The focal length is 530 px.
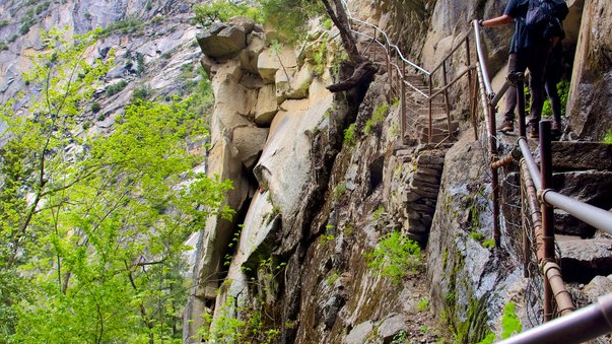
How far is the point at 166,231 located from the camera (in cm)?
1179

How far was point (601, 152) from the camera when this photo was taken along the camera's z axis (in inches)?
176

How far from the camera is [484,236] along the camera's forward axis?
15.4 ft

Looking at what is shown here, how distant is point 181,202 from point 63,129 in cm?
299

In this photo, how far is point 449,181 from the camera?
5.82 m

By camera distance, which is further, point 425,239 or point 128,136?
point 128,136

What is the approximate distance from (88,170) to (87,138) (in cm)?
78

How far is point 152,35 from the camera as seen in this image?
59.2 meters

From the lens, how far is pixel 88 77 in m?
11.4

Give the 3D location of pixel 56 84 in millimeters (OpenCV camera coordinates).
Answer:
(-5567, -1975, 12007)

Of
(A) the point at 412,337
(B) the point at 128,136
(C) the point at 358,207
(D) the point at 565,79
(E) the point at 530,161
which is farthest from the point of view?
(B) the point at 128,136

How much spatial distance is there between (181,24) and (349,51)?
5011 cm

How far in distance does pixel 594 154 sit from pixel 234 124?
16078 mm

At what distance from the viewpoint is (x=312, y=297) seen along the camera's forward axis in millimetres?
9809

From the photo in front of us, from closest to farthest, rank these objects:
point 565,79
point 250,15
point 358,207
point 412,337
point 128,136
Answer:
point 412,337 < point 565,79 < point 358,207 < point 128,136 < point 250,15

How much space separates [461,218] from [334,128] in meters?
8.25

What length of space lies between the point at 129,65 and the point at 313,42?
143 ft

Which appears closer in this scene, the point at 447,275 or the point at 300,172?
the point at 447,275

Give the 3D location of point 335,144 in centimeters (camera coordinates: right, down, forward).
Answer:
(76, -71, 1323)

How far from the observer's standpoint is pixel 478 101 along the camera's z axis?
667 cm

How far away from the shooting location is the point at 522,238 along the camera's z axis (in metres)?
3.63

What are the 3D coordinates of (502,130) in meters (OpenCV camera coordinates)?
(2.25, -0.48, 5.86)

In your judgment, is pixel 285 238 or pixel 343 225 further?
pixel 285 238
